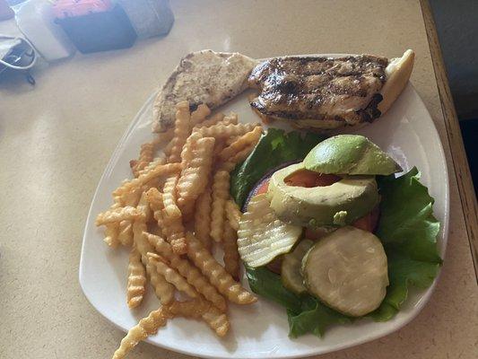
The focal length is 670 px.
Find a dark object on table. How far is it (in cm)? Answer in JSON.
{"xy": [99, 30], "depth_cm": 70.8}
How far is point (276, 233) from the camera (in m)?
0.435
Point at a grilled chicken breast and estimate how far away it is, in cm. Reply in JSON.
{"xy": [327, 88], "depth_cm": 50.4}
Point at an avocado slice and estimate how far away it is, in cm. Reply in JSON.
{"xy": [322, 199], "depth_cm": 41.3}
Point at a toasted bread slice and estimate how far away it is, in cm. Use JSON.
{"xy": [201, 83], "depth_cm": 58.2}
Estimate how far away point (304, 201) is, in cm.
41.5
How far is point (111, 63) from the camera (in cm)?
72.3
